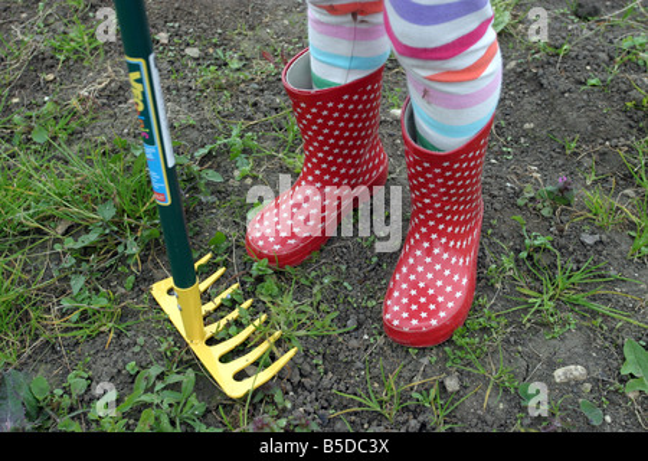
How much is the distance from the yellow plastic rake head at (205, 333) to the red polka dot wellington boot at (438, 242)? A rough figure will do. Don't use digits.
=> Two hundred nineteen millimetres.
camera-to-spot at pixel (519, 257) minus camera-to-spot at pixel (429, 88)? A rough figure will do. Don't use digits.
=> One hundred forty-two millimetres.
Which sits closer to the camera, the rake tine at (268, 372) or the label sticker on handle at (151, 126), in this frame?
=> The label sticker on handle.
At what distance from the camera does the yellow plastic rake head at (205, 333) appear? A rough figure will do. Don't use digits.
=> Eight hundred four millimetres.
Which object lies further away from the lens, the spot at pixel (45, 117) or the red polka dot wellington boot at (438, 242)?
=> The spot at pixel (45, 117).
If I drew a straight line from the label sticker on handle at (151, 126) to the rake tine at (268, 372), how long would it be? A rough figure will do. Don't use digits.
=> Two hundred thirty-seven millimetres.
